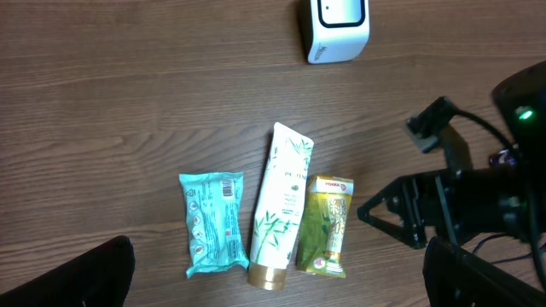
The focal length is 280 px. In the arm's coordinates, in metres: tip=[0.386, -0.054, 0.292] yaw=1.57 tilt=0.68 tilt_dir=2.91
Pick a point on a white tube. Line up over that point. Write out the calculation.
White tube: at (281, 199)
Going straight down, the gripper lands at: (234, 223)
Offset right in the image ≈ 0.061 m
Offset up in the image ≈ 0.031 m
Image right, in the arm's axes = (cos(yaw), sin(yaw)) = (cos(1.57), sin(1.57)) = (0.001, 1.000)
Image up, in the arm's axes = (-sin(yaw), cos(yaw)) = (-1.000, 0.001)
Move = offset right * image right + offset up * image up = 0.061 * (0.001, 1.000) + 0.031 * (-1.000, 0.001) = (-0.031, 0.061) m
New position = tip + move = (0.386, -0.054) + (-0.031, 0.061) = (0.355, 0.007) m
Length of the move = sqrt((-0.031)^2 + 0.061^2) = 0.068 m
Lined up before the move (within 0.02 m)? 0.068 >= 0.02, so no
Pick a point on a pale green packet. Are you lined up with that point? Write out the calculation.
Pale green packet: at (213, 190)
Going straight down, the gripper lands at: (234, 223)
Offset right in the image ≈ -0.028 m
Offset up in the image ≈ 0.042 m
Image right, in the arm's axes = (cos(yaw), sin(yaw)) = (cos(1.57), sin(1.57)) = (0.001, 1.000)
Image up, in the arm's axes = (-sin(yaw), cos(yaw)) = (-1.000, 0.001)
Move = offset right * image right + offset up * image up = -0.028 * (0.001, 1.000) + 0.042 * (-1.000, 0.001) = (-0.042, -0.028) m
New position = tip + move = (0.386, -0.054) + (-0.042, -0.028) = (0.344, -0.082) m
Length of the move = sqrt((-0.042)^2 + (-0.028)^2) = 0.050 m
Lined up (within 0.02 m)? 0.050 >= 0.02, so no
